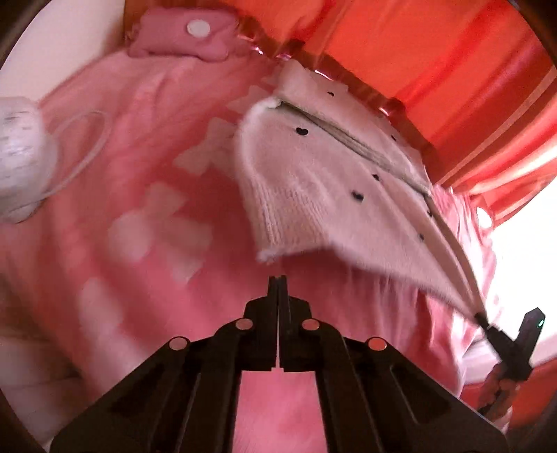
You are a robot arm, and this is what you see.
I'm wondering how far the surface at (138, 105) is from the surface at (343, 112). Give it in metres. 0.403 metres.
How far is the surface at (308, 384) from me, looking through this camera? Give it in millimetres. 185 millimetres.
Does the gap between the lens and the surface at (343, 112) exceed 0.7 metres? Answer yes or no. No.
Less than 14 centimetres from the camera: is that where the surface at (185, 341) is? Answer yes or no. Yes.
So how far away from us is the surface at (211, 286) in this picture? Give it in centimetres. 19.2 centimetres.
